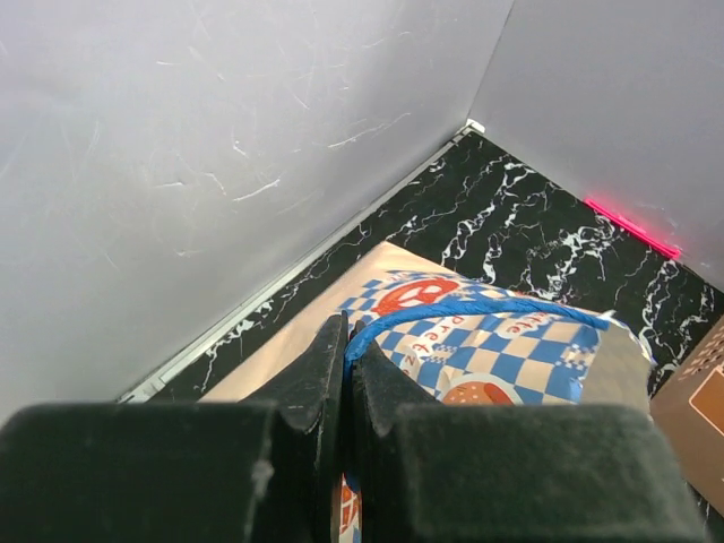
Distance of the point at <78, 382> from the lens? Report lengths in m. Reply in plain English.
The point at <78, 382> appears at a camera distance of 0.403 m.
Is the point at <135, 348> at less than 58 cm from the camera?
Yes
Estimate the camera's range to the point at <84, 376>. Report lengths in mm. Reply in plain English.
Relative to the camera, the point at <84, 376> sits at a depth of 404 mm.
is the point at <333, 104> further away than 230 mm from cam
Yes
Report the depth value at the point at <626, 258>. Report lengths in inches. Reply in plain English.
The point at <626, 258> sits 25.5 in from the camera.
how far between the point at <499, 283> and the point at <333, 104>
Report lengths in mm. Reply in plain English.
Between the point at <499, 283> and the point at <333, 104>, the distance is 320 mm.
